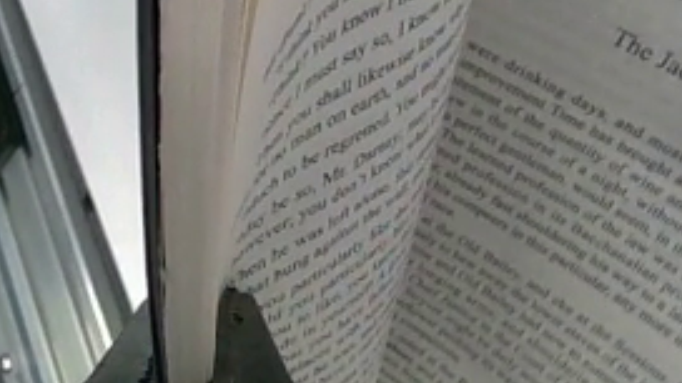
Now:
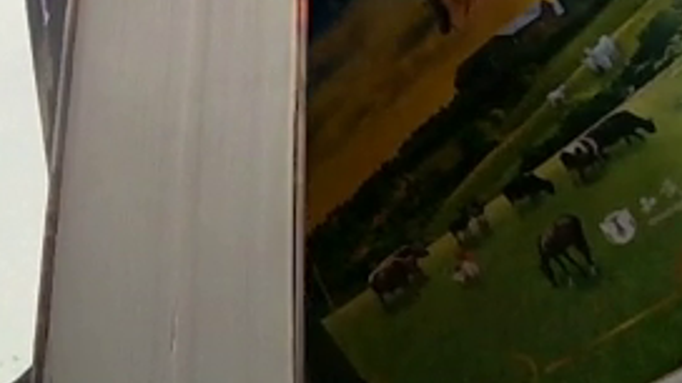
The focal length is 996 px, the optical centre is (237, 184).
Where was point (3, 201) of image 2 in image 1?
out of view
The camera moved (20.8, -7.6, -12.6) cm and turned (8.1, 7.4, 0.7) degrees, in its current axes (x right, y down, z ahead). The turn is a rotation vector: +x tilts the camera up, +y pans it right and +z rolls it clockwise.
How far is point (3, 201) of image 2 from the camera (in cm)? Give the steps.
In image 1: out of view, so can't triangulate
Depth by eye ≈ 32.4 cm
